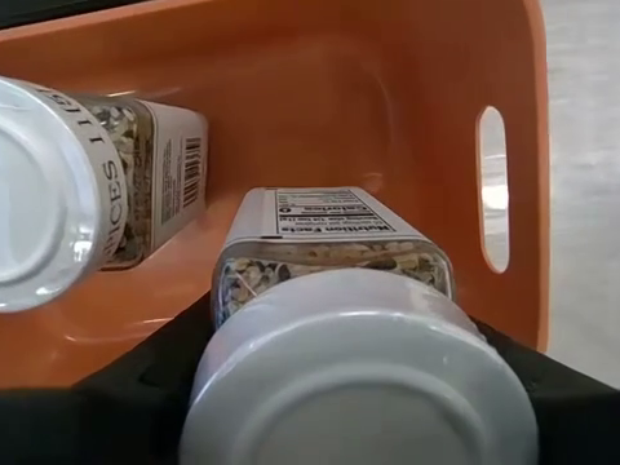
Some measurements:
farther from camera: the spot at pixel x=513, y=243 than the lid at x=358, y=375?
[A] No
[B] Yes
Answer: [B] Yes
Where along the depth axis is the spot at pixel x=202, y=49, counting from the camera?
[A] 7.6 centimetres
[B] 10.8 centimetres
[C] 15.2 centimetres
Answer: [C] 15.2 centimetres
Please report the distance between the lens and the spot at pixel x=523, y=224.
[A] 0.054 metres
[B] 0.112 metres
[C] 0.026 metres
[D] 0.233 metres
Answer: [B] 0.112 metres
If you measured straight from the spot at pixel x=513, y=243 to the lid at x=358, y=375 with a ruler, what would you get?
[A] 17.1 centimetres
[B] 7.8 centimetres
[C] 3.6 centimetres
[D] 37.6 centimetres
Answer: [B] 7.8 centimetres
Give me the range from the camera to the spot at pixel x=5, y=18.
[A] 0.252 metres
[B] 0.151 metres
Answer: [B] 0.151 metres
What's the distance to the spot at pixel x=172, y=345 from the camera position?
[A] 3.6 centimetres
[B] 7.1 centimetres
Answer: [B] 7.1 centimetres
